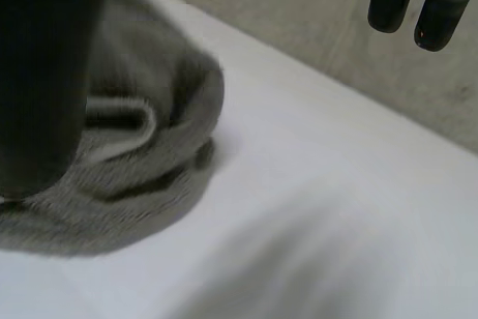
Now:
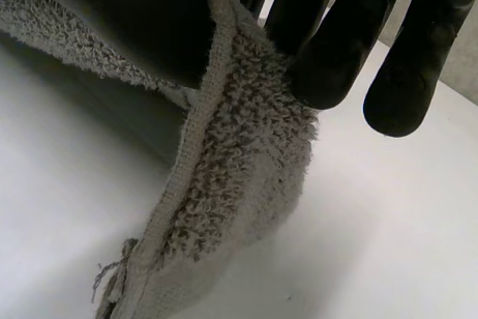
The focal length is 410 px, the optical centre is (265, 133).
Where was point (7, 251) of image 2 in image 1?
out of view
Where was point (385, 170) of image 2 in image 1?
[430, 291]
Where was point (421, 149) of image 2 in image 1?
[467, 252]
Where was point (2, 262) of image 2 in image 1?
out of view
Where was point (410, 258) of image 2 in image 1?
out of view
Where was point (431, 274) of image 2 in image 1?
out of view
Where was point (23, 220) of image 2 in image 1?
out of view
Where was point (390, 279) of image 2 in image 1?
out of view
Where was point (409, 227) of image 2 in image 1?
out of view
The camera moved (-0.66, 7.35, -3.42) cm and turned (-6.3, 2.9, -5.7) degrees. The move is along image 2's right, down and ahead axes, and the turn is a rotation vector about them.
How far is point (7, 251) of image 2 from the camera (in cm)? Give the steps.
In image 1: out of view, so can't triangulate
Depth by eye ≈ 23.5 cm
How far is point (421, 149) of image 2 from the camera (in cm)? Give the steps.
In image 1: (467, 252)
Lens distortion: small
Without the rotation = (467, 252) rotated by (6.3, -2.9, 5.7) degrees = (427, 220)
Disparity in y = 220 − 149 = 71 px
Pixels from centre = 220 − 133 = 87 px
Depth = (focal length × move down − pixels from centre × move ahead) / disparity = (410 × 7.35 − 87 × (-3.42)) / 71 = (3013.5 − (-297.54)) / 71 = 3311.04 / 71 = 46.6 cm
